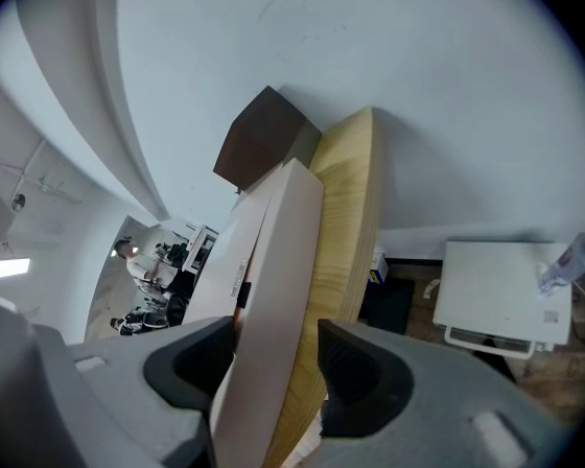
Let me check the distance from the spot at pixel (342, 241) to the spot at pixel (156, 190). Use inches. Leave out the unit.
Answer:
67.8
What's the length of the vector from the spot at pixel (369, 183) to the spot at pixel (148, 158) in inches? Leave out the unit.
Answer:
41.6
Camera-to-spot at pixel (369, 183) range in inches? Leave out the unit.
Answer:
6.2
